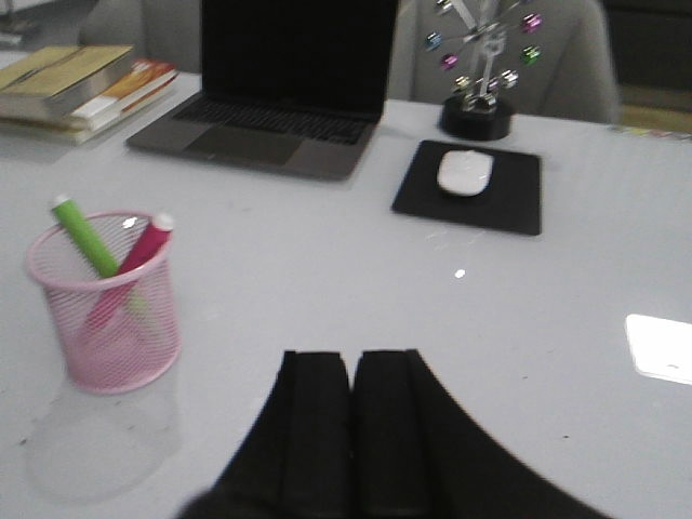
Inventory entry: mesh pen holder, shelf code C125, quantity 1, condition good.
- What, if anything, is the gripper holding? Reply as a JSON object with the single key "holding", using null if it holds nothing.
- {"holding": null}
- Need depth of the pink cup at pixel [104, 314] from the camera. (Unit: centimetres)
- The pink cup at pixel [104, 314] has a depth from the camera of 34 cm.
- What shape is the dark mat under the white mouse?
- The mat is rectangular.
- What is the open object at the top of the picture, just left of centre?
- A laptop
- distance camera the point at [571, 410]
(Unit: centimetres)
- In this image, the depth of the point at [571, 410] is roughly 38 cm.
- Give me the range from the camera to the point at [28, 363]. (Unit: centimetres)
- The point at [28, 363] appears at a camera distance of 40 cm.
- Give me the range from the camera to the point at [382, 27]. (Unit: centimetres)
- The point at [382, 27] appears at a camera distance of 77 cm.
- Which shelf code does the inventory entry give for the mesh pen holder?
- C125
